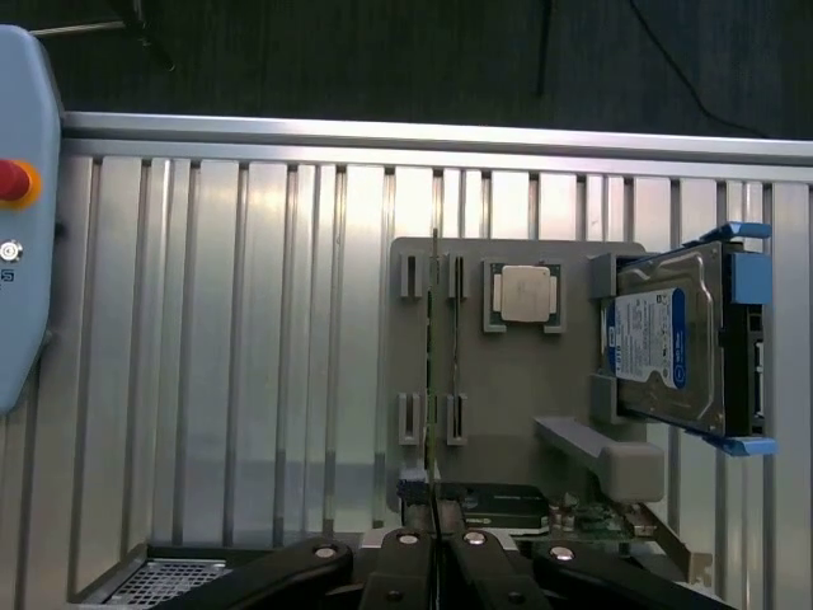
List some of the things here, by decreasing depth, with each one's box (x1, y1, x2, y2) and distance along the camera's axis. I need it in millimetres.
1. metal mesh tray: [69, 544, 268, 610], 358 mm
2. green circuit board: [516, 502, 636, 543], 333 mm
3. hard drive: [602, 241, 770, 437], 285 mm

